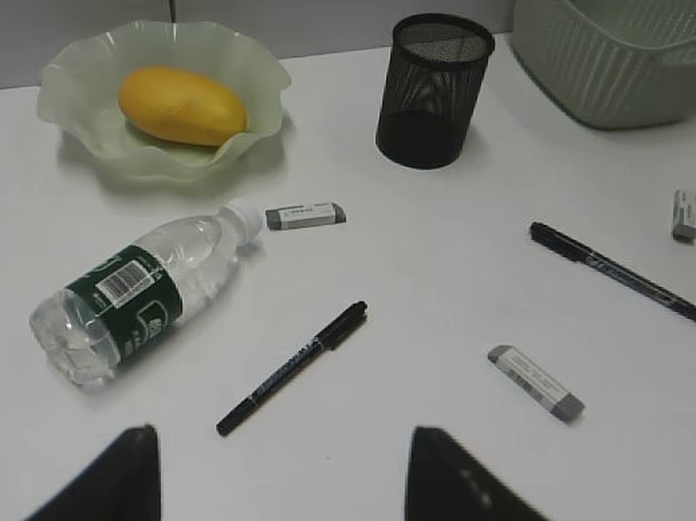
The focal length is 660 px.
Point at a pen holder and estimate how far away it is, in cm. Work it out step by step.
Location: (435, 89)
Edges: (386, 80), (477, 102)
Size in pixels = √((477 − 386)² + (102 − 80)²) = 94 px
Real size ≈ 7.5 cm
Distance from the camera = focal length × real size / size in pixels = 660 × 7.5 / 94 = 52.7 cm
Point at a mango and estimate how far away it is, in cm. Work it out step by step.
Location: (181, 103)
Edges: (120, 92), (247, 124)
Size in pixels = √((247 − 120)² + (124 − 92)²) = 131 px
Real size ≈ 11.2 cm
Distance from the camera = focal length × real size / size in pixels = 660 × 11.2 / 131 = 56.4 cm
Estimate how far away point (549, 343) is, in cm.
44.8
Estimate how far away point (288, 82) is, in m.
0.560
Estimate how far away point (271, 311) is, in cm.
46.2
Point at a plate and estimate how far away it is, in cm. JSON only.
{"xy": [78, 95], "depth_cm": 57.6}
